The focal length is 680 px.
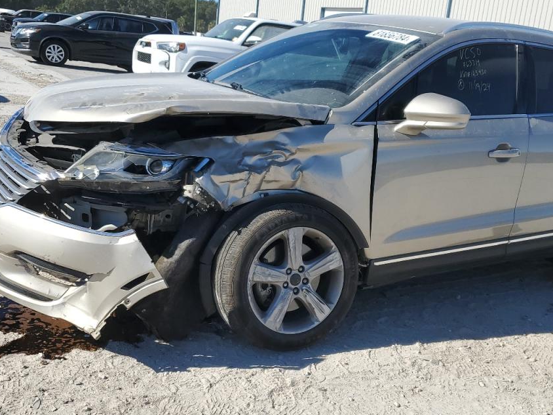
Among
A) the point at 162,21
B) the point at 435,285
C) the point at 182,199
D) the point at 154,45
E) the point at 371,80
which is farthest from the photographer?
the point at 162,21

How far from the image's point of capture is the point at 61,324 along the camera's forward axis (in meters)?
3.66

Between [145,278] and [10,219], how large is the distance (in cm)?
70

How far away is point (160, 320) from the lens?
3286 mm

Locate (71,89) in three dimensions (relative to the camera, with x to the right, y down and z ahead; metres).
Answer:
(-1.15, -0.67, 3.89)

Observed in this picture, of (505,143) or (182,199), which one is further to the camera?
(505,143)

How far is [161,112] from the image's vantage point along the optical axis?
3174mm

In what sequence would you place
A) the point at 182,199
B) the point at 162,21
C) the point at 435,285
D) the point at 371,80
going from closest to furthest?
1. the point at 182,199
2. the point at 371,80
3. the point at 435,285
4. the point at 162,21

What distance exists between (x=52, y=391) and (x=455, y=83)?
274 centimetres

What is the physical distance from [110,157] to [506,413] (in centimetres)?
225

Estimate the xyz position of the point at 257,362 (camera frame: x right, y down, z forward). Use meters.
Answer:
(-0.09, 0.78, 3.42)

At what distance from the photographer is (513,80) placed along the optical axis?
4.23 meters

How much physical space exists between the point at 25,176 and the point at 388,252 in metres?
1.93

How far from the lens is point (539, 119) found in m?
4.27

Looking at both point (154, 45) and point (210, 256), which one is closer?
point (210, 256)

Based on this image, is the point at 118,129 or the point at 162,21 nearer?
the point at 118,129

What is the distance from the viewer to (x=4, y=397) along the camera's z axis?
2.93m

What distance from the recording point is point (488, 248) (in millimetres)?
4212

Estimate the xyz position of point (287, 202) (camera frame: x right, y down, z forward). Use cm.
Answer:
(6, -3, 339)

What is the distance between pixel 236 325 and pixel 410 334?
1164 millimetres

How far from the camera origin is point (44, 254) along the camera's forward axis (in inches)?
122

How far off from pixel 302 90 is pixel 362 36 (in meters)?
0.67

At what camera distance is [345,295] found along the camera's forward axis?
3615 mm
